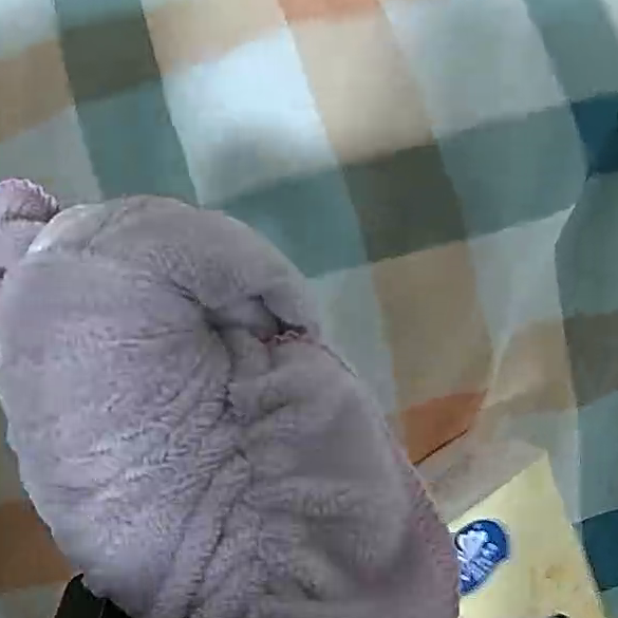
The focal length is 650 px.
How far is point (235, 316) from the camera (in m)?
0.083
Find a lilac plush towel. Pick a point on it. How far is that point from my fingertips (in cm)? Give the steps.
Where the fingertips would meet: pixel (239, 531), depth ≈ 12.9 cm
Lilac plush towel: pixel (207, 463), depth ≈ 7.8 cm
Ahead = object depth - fingertip depth = 7.8 - 12.9 = -5.1 cm
Right of the fingertips ≈ -0.4 cm
Down from the fingertips ≈ -2.3 cm
Distance = sqrt(ahead^2 + right^2 + down^2) = sqrt((-5.1)^2 + (-0.4)^2 + (-2.3)^2) = 5.6 cm
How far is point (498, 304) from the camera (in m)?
0.172
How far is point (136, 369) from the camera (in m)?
0.079
